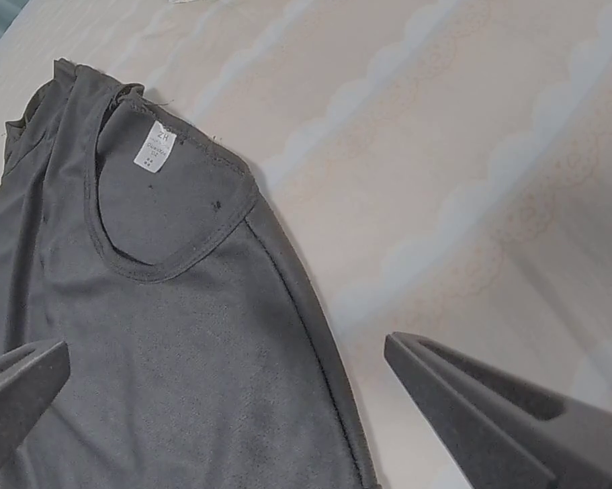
- Quick one: the spot at (280, 352) or the spot at (196, 272), which is farther out from the camera?
- The spot at (196, 272)
- The spot at (122, 429) — depth?
- 16.7 centimetres
- How much is the distance from the spot at (280, 352) to the spot at (231, 482)?
- 6.2 centimetres
